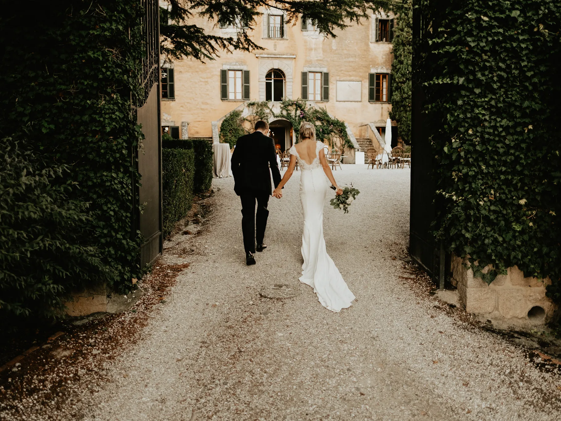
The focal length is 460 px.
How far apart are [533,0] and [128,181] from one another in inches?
153

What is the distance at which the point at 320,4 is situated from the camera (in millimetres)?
8093

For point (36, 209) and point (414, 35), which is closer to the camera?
point (36, 209)

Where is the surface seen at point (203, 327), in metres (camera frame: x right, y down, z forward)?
(-0.67, 1.02, 4.02)

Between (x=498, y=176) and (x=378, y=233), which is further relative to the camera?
(x=378, y=233)

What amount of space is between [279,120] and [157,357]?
21.3 metres

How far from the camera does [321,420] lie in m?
2.78

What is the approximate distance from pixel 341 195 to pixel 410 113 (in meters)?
21.3

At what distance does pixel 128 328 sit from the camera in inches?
158

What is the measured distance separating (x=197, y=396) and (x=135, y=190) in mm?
2249

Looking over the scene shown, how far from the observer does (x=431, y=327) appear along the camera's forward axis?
4136 mm

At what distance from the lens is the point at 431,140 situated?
4588 millimetres

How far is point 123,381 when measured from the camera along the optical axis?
3179 millimetres

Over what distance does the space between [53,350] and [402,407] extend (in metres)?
2.61

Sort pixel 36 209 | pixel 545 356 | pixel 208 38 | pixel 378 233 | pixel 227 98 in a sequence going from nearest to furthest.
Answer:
pixel 36 209 → pixel 545 356 → pixel 378 233 → pixel 208 38 → pixel 227 98

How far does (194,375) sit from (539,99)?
3.70 meters

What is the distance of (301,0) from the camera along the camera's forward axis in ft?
28.2

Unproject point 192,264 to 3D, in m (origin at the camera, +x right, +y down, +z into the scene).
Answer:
(-1.09, 0.67, 5.71)

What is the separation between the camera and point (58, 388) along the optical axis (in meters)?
3.08

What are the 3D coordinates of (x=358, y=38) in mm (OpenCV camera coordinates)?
(4037, -8966, 24255)

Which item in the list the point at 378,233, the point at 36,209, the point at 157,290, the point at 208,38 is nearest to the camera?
the point at 36,209

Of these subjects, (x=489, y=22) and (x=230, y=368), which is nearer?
(x=230, y=368)

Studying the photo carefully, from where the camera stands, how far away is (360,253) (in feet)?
20.0
